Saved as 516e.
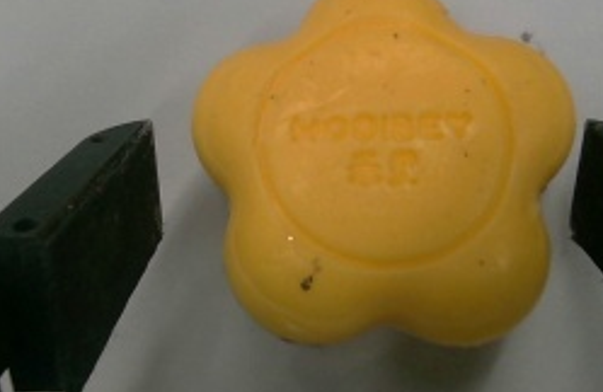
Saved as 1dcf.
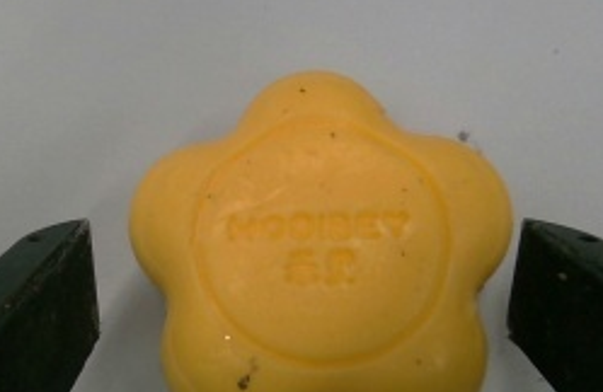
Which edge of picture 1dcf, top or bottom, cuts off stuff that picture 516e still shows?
Bottom.

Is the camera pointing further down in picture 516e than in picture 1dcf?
Yes.

